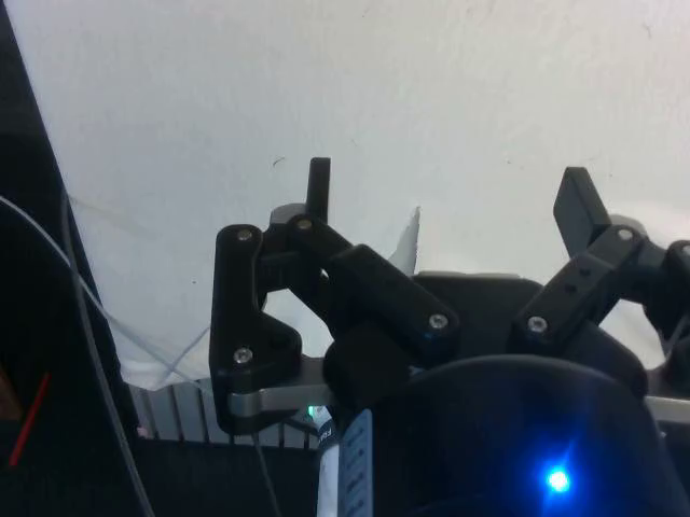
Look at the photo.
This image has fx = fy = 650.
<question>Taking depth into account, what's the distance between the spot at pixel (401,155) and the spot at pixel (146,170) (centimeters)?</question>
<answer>26.1</answer>
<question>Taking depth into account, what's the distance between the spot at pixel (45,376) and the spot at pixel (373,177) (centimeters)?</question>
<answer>134.5</answer>
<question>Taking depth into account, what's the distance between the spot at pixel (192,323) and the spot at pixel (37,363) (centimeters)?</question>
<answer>105.9</answer>
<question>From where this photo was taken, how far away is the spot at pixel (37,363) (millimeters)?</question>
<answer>1701</answer>
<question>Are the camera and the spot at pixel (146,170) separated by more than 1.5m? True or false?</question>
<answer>false</answer>
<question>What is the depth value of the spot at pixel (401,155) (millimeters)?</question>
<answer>643</answer>
